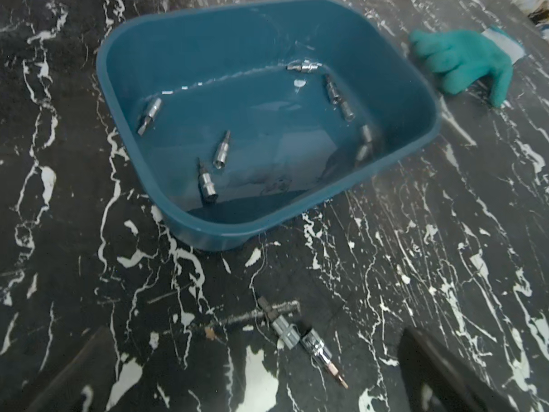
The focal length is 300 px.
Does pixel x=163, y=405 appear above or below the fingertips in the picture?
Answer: Pixel x=163, y=405 appears below the fingertips in the picture.
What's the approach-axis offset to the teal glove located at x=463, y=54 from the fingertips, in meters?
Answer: That'd be 0.36 m.
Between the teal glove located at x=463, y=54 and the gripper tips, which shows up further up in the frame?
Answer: In the frame, the teal glove located at x=463, y=54 appears further up.
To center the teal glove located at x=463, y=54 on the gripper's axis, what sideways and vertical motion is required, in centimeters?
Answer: Move the gripper 27 cm right and 4 cm up.
